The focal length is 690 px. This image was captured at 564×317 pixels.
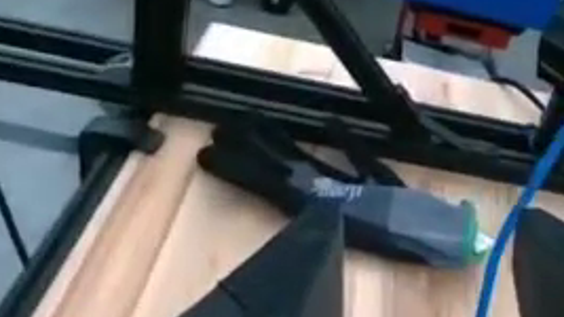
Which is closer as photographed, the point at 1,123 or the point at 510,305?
the point at 510,305

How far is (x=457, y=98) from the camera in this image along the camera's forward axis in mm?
671

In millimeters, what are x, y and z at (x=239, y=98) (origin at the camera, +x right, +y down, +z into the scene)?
(-35, -53, 603)

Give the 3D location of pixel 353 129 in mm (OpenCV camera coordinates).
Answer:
(63, -25, 584)

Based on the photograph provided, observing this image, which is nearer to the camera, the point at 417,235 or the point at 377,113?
the point at 417,235

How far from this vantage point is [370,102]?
60.4cm

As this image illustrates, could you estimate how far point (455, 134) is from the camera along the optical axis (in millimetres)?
583

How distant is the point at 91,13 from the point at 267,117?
1846 millimetres

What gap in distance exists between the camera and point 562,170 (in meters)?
0.566

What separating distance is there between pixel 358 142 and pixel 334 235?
476 millimetres

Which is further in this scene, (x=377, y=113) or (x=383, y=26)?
(x=383, y=26)

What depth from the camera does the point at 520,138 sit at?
605 millimetres

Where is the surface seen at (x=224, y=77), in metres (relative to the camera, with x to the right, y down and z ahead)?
(-0.049, -0.073, 0.619)

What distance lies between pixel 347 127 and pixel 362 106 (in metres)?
0.034

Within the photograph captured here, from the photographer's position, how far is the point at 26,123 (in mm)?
1760

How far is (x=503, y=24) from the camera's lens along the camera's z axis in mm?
1903

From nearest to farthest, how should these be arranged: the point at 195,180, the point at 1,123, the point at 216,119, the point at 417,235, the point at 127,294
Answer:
the point at 127,294, the point at 417,235, the point at 195,180, the point at 216,119, the point at 1,123

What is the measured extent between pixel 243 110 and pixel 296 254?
0.502m

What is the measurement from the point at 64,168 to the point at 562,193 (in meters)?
1.307

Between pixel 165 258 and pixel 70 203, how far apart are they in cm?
8.2

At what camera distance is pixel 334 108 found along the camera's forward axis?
60.8cm

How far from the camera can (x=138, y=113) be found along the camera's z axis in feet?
1.915

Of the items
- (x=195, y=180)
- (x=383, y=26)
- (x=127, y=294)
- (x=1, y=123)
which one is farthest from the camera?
(x=383, y=26)
